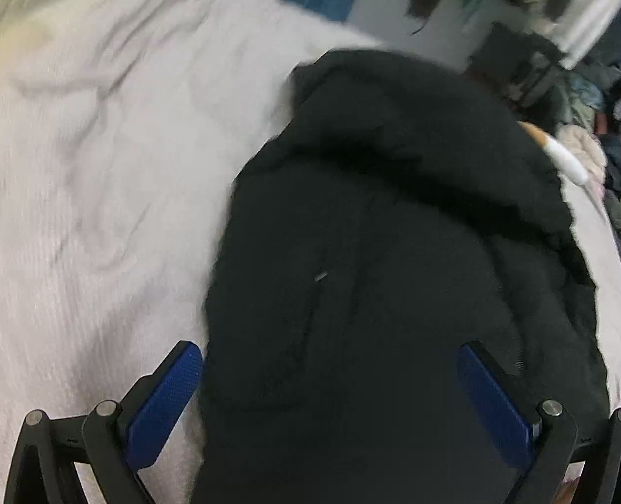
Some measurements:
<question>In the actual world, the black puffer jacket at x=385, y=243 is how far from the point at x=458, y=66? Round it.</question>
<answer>94 in</answer>
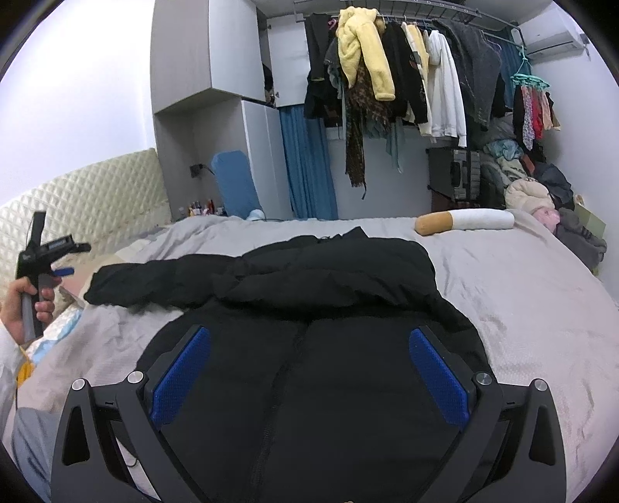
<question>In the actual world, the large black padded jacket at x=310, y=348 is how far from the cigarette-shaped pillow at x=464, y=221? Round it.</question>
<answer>28 in</answer>
